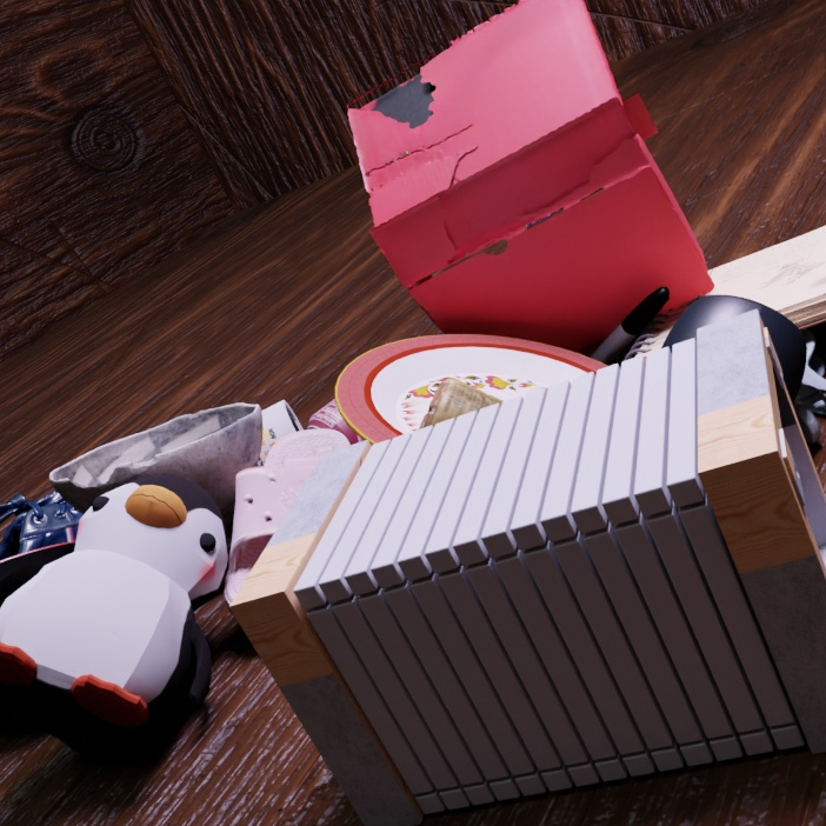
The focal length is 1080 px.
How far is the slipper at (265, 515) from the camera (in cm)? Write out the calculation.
Edges: (345, 436), (224, 597)
Real size across the view ≈ 15.4 cm
Size in pixels = sqrt((345 - 224)^2 + (597 - 436)^2) = 201 px
Depth = focal length * real size / size in pixels = 1080 * 15.4 / 201 = 82.7 cm
